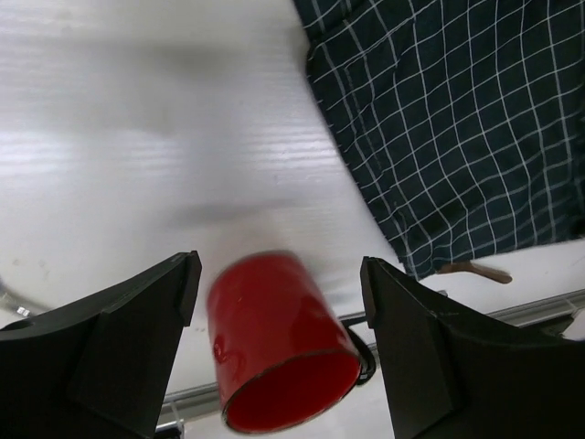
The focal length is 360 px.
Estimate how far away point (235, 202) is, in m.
0.217
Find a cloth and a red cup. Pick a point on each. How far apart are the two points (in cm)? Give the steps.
Cloth: at (450, 100), depth ~ 21.3 cm
Red cup: at (287, 360), depth ~ 18.6 cm
Gap in the image plane ~ 17.4 cm
Depth gap = 21.3 - 18.6 = 2.7 cm
Straight-line distance = sqrt(gap in the image plane**2 + depth gap**2) = sqrt(17.4**2 + 2.7**2) = 17.6 cm
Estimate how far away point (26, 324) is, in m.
0.077
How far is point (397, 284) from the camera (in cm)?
10.8
